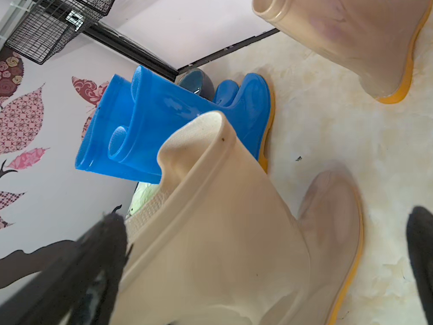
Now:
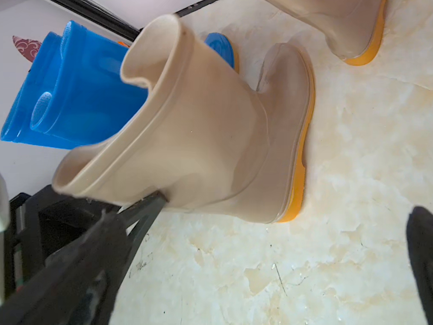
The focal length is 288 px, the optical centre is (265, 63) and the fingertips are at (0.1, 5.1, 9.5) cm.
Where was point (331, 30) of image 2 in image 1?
[365, 72]
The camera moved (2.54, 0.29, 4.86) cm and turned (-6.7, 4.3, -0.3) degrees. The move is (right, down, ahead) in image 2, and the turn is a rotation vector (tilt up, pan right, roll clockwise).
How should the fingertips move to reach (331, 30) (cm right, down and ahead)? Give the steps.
Match in image 1: (365, 72)
Lens distortion: small
With the camera's turn undone = (365, 72) rotated by (6.7, -4.3, 0.3) degrees = (342, 39)
Parallax in x = 342 - 331 = 11 px
Pixels from centre = 342 - 265 = 77 px
Depth = (focal length * move right - pixels from centre * move ahead) / parallax = (288 * 2.54 - 77 * 4.86) / 11 = (731.52 - 374.22) / 11 = 357.3 / 11 = 32.5 cm
Right of the camera: about 7.5 cm
Down from the camera: about -3.5 cm
From the fingertips = (right, down, depth) - fingertips = (7.5, -3.5, 32.5) - (0.1, 5.1, 9.5) = (7.4, -8.6, 23.0) cm
Would closing now pinch that exact spot? no
